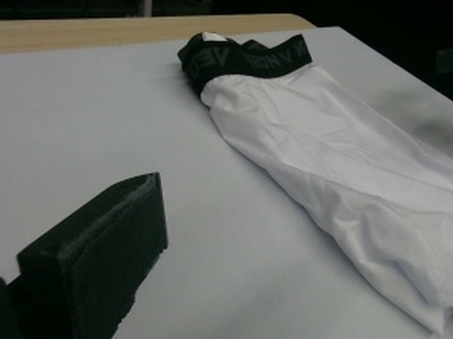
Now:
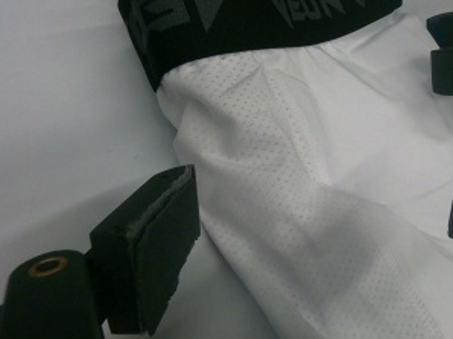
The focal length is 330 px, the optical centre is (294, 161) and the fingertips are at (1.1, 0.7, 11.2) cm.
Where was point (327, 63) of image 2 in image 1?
[275, 86]
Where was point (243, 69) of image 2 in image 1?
[237, 79]
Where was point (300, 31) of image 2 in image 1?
[259, 72]
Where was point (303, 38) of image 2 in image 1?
[261, 74]
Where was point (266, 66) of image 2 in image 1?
[246, 80]
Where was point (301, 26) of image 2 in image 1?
[260, 70]
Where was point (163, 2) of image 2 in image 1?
[205, 57]
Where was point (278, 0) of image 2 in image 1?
[249, 59]
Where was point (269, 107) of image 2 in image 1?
[249, 93]
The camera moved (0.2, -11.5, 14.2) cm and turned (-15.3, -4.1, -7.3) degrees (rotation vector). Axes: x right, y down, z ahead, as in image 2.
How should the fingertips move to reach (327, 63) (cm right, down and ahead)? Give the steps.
In image 1: (275, 86)
Lens distortion: small
Without the rotation = (275, 86) rotated by (15.3, 4.1, 7.3) degrees = (315, -15)
Disparity in y = -15 - 63 = -78 px
Pixels from centre = -15 - 161 = -176 px
Depth = (focal length * move down - pixels from centre * move ahead) / disparity = (330 * (-11.5) - (-176) * 14.2) / (-78) = (-3795 - (-2499.2)) / (-78) = -1295.8 / (-78) = 16.6 cm
Right of the camera = (x - centre x) * depth / focal length = (327 - 294) * 16.6 / 330 = 1.7 cm
Down from the camera = (y - centre y) * depth / focal length = (63 - 161) * 16.6 / 330 = -4.9 cm
From the fingertips = (right, down, depth) - fingertips = (1.7, -4.9, 16.6) - (1.1, 0.7, 11.2) = (0.6, -5.6, 5.4) cm
Between the fingers? no
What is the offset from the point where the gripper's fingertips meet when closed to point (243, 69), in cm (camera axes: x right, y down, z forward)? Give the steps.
In image 1: (237, 79)
Lens distortion: small
Without the rotation = (237, 79) rotated by (15.3, 4.1, 7.3) degrees = (274, -28)
Disparity in y = -28 - 69 = -97 px
Pixels from centre = -28 - 161 = -189 px
Depth = (focal length * move down - pixels from centre * move ahead) / disparity = (330 * (-11.5) - (-189) * 14.2) / (-97) = (-3795 - (-2683.8)) / (-97) = -1111.2 / (-97) = 11.5 cm
Right of the camera = (x - centre x) * depth / focal length = (243 - 294) * 11.5 / 330 = -1.8 cm
Down from the camera = (y - centre y) * depth / focal length = (69 - 161) * 11.5 / 330 = -3.2 cm
From the fingertips = (right, down, depth) - fingertips = (-1.8, -3.2, 11.5) - (1.1, 0.7, 11.2) = (-2.9, -3.9, 0.3) cm
Between the fingers? no
